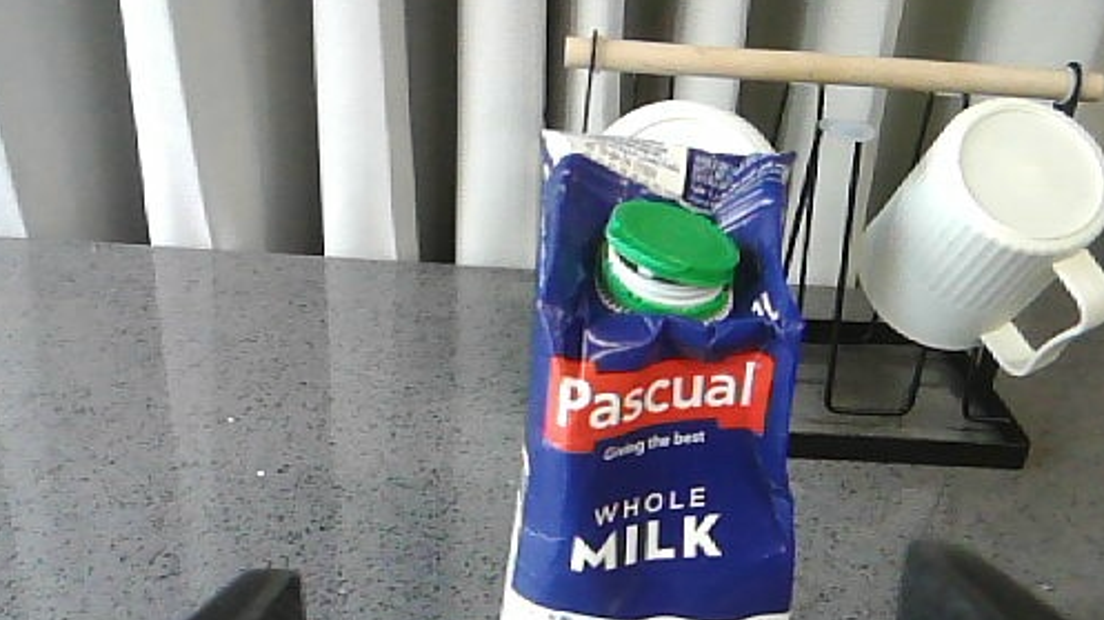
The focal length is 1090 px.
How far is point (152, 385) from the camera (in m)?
0.537
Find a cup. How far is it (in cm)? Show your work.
Location: (998, 210)
Edge pixels: (932, 346), (1091, 141)
Apparent size = √((1091 − 932)² + (346 − 141)²) = 259 px
Real size ≈ 11.5 cm
Depth = focal length × real size ÷ apparent size = 1090 × 11.5 ÷ 259 = 48.4 cm
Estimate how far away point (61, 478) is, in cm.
46.4
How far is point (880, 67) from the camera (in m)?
0.489
